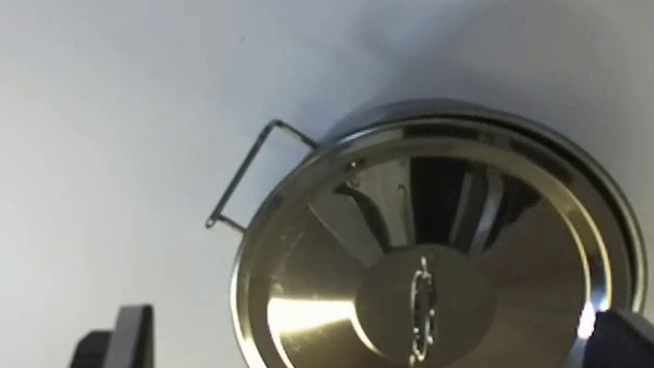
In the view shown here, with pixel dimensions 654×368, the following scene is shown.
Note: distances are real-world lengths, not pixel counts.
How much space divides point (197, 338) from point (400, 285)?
0.083m

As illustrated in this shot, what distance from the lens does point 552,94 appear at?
0.760 ft

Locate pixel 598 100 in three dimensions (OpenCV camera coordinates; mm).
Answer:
(74, -22, 232)

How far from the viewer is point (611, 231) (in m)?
0.205

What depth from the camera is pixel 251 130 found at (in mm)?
236

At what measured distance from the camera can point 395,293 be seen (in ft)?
0.701

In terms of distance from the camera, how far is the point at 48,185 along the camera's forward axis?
0.797 ft

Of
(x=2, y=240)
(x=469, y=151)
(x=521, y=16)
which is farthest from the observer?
(x=2, y=240)

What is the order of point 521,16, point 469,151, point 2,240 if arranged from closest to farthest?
point 469,151 < point 521,16 < point 2,240

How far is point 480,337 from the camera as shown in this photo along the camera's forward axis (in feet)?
0.710

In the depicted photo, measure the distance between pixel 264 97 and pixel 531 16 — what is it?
0.075 metres

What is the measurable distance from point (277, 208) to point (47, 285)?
0.098 m

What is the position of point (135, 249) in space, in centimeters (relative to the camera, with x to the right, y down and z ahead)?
(-6.2, 2.1, 25.0)

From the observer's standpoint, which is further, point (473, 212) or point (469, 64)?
point (469, 64)

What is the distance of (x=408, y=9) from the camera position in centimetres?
22.4

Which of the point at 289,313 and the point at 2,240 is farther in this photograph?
the point at 2,240

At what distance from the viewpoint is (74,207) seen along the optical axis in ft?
0.804

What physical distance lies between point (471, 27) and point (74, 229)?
0.135 m

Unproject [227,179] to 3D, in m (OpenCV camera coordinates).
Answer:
(-0.031, -0.001, 0.241)

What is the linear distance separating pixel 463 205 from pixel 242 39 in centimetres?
7.7

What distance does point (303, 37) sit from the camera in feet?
0.743

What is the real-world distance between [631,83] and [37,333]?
20.1 centimetres
